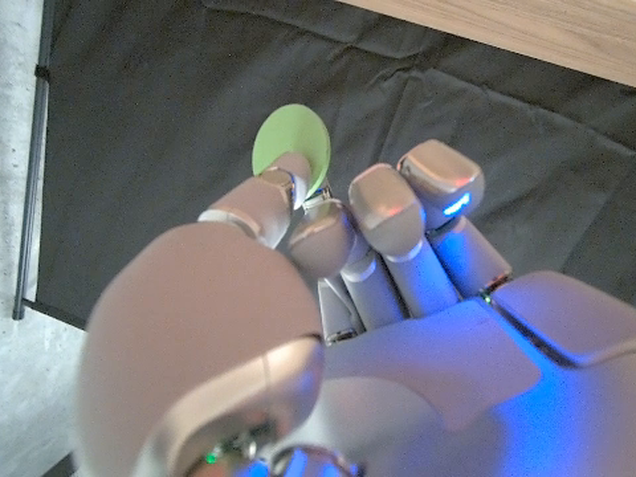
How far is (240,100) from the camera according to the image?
0.603 m

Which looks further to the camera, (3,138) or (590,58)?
(3,138)

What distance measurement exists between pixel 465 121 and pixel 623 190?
293 millimetres

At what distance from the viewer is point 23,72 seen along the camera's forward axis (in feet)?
2.385

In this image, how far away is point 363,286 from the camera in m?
0.100

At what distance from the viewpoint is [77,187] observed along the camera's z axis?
29.63 inches

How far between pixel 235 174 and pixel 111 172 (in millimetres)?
298

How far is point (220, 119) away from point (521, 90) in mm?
557

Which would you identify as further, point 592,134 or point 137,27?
point 137,27

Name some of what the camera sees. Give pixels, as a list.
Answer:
- coin [292, 142]

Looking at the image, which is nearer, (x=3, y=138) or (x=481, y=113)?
(x=481, y=113)

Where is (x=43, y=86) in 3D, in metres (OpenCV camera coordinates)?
(-0.598, -0.306, 0.727)

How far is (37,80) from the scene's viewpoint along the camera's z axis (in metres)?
0.721

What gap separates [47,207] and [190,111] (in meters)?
0.451

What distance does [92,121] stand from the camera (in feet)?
2.313

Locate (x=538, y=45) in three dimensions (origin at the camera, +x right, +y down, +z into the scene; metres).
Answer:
(0.326, -0.261, 0.407)

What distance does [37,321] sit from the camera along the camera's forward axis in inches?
35.52

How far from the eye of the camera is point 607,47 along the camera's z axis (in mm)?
353
